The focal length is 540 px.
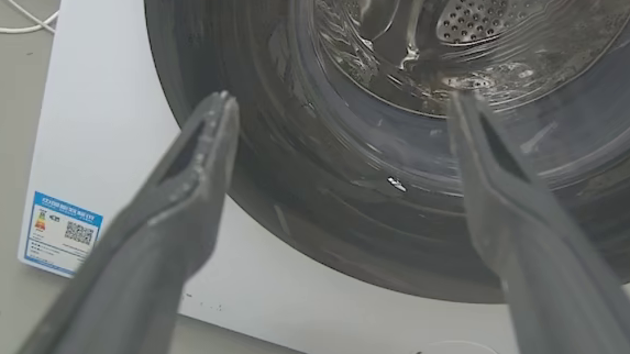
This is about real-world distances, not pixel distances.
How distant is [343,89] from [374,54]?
40 millimetres

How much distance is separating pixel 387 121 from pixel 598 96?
0.18 m

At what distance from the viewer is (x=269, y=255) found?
0.58 m

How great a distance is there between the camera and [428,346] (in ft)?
2.15

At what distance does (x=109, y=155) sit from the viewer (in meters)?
0.51

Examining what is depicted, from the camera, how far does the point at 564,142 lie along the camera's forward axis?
447 mm

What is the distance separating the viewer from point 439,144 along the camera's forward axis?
1.571ft

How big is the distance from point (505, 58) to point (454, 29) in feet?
0.17

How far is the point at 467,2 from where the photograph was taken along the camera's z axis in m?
0.42

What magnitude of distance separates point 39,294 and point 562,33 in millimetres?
605

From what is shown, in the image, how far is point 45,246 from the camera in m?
0.61

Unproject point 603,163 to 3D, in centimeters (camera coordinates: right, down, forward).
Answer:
(23.4, -1.0, 42.6)

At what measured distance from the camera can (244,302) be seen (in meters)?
0.64

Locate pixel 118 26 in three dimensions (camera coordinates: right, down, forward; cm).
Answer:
(-15.2, -11.6, 41.6)

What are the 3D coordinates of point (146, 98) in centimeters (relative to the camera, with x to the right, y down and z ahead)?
(-14.1, -6.7, 46.0)

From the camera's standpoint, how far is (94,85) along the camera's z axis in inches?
18.04

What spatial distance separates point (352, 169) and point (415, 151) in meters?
0.06
